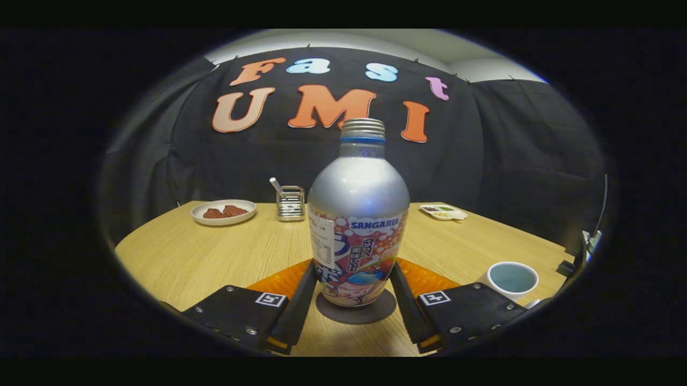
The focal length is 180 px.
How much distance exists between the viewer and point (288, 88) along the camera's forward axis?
2.188 ft

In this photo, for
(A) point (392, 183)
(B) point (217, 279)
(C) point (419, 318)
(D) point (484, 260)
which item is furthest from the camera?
(D) point (484, 260)

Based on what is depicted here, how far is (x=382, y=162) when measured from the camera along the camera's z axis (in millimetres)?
104

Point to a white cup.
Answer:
[511,280]

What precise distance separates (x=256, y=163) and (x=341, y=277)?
824 millimetres

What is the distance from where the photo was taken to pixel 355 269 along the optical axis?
106 mm

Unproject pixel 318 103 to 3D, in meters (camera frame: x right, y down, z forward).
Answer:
(-0.140, -0.536, 0.719)

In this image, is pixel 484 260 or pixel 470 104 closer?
pixel 484 260

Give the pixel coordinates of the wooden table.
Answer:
(214, 252)

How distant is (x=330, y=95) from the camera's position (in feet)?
2.340

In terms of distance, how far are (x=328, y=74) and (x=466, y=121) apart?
854mm

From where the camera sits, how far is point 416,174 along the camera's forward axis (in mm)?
850

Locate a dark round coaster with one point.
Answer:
(356, 316)

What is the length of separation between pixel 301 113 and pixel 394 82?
0.531 m

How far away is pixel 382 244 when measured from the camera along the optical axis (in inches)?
3.96

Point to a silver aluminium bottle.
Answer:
(358, 214)

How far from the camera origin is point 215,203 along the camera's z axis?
54.9 cm

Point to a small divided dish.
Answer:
(444, 212)

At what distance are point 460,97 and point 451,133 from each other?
13.41 inches

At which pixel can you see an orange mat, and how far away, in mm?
[430, 280], 99 mm

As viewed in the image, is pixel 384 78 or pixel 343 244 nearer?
pixel 343 244

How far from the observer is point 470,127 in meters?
0.798

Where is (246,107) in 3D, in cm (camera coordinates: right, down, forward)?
(-50.7, -53.4, 65.5)
